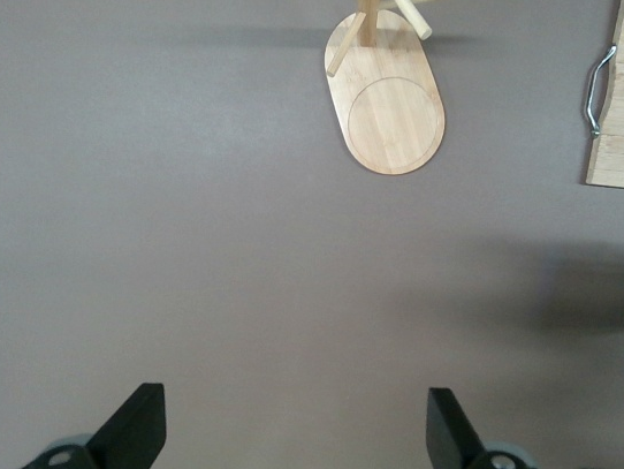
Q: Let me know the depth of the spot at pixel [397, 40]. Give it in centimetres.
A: 58.4cm
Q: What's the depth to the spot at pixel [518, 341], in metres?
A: 0.632m
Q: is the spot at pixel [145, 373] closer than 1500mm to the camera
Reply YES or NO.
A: YES
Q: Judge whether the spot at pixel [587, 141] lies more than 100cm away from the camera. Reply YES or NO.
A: NO
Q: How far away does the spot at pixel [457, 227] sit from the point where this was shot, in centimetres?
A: 62.0cm
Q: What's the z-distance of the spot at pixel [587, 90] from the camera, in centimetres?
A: 57.7cm
